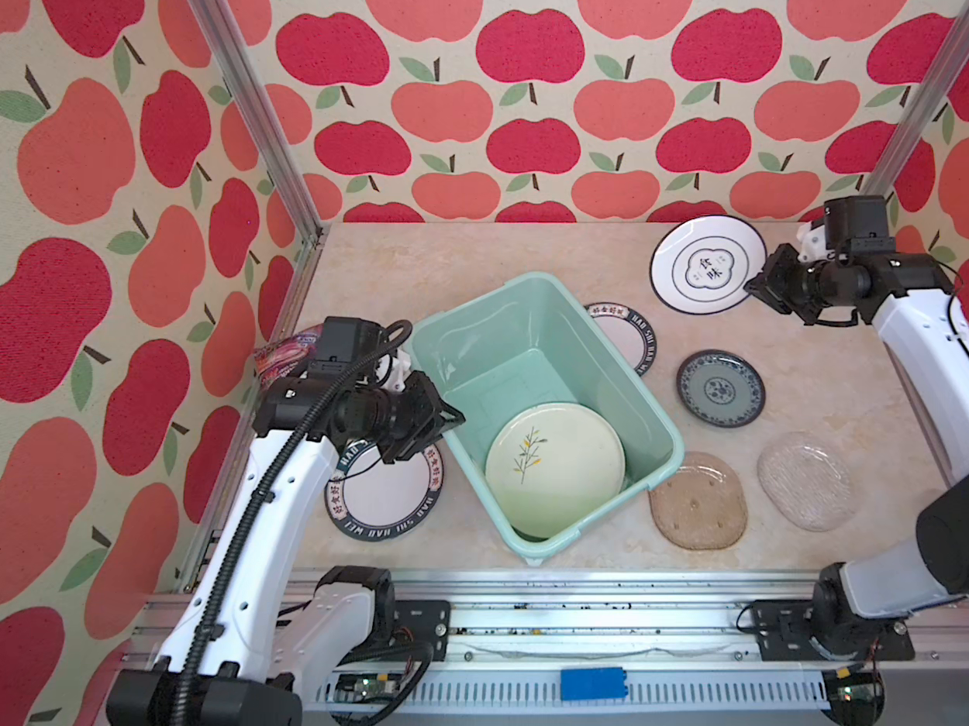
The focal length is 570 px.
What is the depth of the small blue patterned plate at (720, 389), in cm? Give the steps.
Actual span ≈ 14.3 cm
Edges: (720, 350), (720, 428)
Apparent span = 428 - 350 = 78 px
Distance = focal length * actual span / apparent span = 570 * 14.3 / 78 = 104.5 cm
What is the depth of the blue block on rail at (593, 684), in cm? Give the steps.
Actual span ≈ 8.4 cm
Edges: (560, 684), (626, 684)
Apparent span = 626 - 560 = 66 px
Distance = focal length * actual span / apparent span = 570 * 8.4 / 66 = 72.5 cm
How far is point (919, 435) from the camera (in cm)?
94.6
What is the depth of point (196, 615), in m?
0.40
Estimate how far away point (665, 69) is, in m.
1.01
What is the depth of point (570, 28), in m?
0.95
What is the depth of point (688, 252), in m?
0.91
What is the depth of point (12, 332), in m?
0.57
